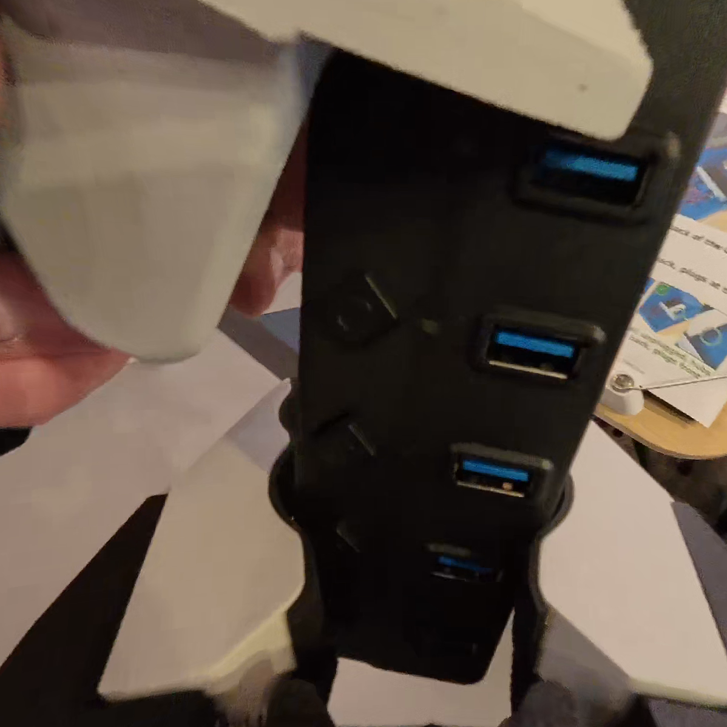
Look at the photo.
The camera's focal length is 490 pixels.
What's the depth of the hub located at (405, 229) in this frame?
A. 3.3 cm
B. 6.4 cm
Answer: B
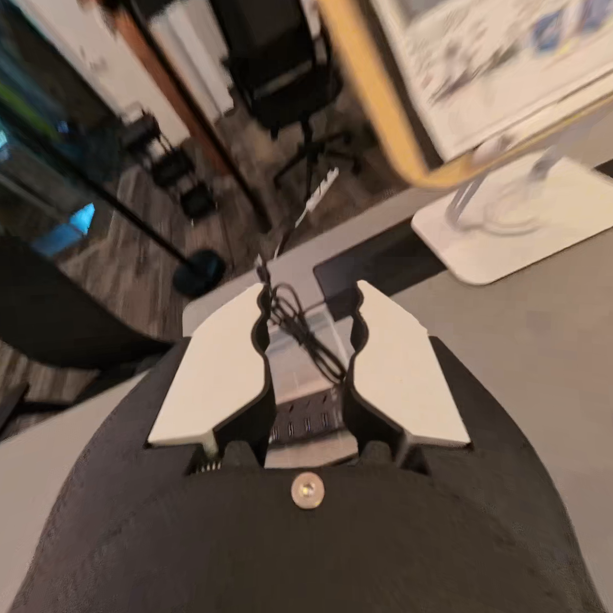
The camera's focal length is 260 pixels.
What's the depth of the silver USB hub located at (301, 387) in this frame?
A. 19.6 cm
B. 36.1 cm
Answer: B
